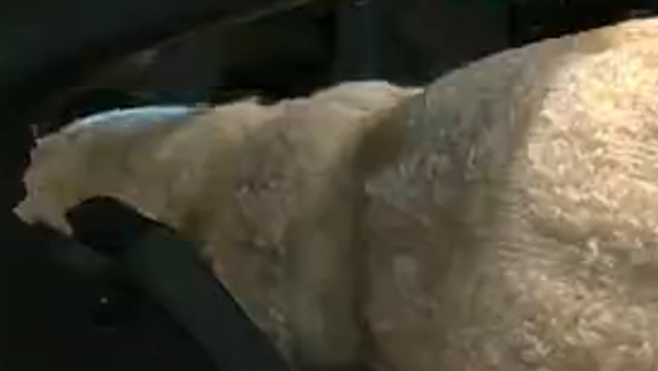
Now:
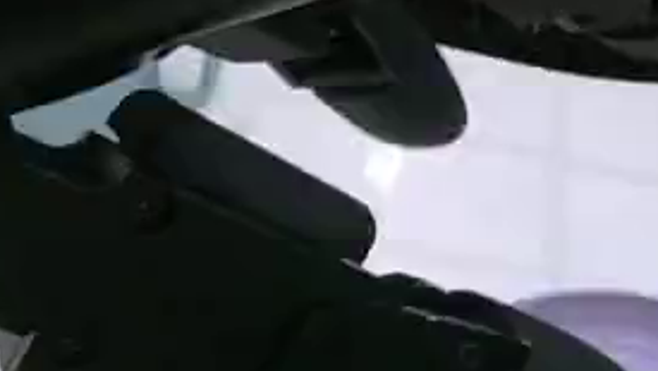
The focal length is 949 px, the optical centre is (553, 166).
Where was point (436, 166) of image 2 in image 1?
out of view
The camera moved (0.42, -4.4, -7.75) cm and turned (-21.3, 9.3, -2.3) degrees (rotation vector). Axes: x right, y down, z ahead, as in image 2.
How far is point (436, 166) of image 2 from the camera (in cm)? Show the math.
Same point in image 1: out of view, so can't triangulate
Estimated depth ≈ 48.7 cm
